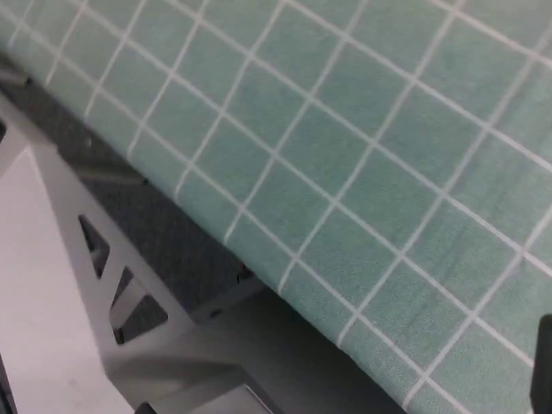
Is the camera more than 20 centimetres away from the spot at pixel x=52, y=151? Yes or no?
yes
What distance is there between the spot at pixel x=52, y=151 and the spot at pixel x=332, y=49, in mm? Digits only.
272
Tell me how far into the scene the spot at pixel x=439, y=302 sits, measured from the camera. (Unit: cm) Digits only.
31.1
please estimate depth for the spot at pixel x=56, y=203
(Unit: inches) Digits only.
19.8
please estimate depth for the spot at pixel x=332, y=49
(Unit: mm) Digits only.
349
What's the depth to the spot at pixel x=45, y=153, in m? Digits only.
0.511
